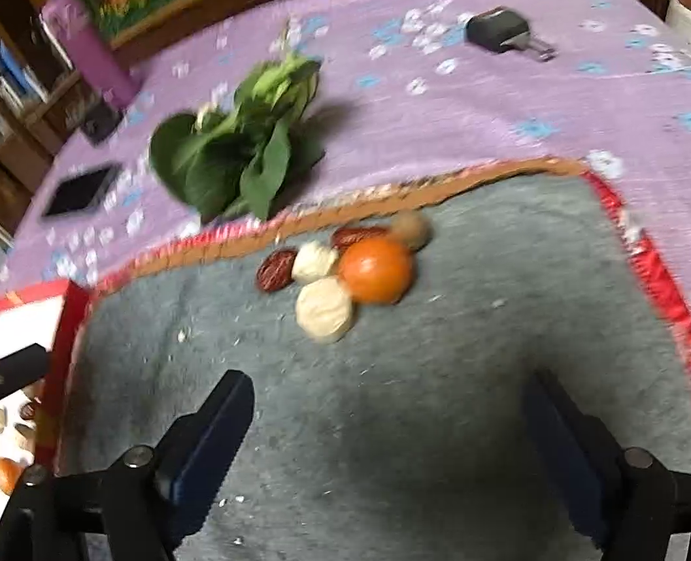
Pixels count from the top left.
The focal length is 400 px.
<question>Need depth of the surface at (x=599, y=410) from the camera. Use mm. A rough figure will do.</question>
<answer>That's 143 millimeters.</answer>
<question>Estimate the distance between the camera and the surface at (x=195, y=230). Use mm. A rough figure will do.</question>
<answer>Roughly 290 millimeters.</answer>
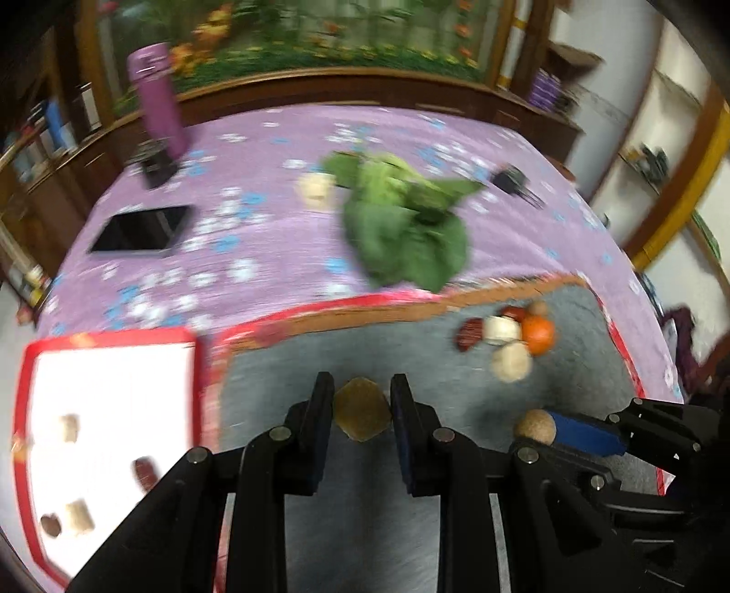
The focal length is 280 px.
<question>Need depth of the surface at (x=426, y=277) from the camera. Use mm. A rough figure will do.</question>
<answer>That's 222 millimeters.</answer>
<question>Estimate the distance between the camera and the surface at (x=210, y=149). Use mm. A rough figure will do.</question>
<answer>Roughly 366 millimeters.</answer>
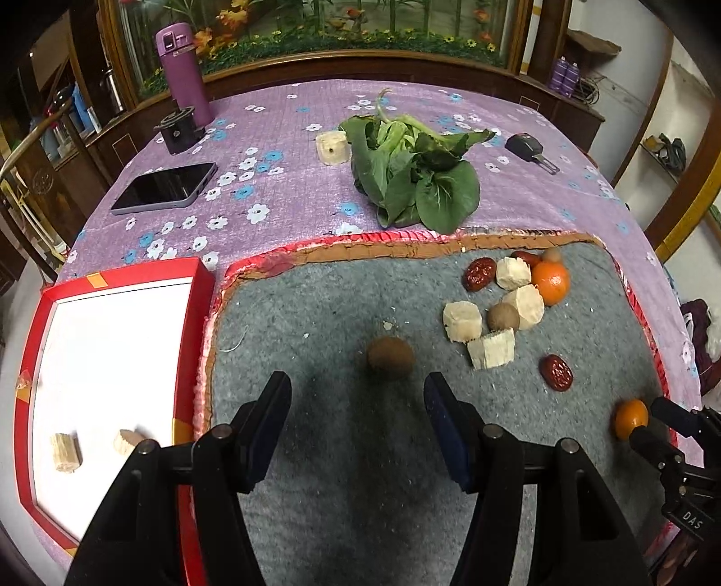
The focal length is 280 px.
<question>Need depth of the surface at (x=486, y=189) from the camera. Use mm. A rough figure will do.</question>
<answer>That's 257 millimeters.</answer>
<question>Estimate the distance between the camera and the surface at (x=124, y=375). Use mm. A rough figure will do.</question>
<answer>Roughly 153 millimeters.</answer>
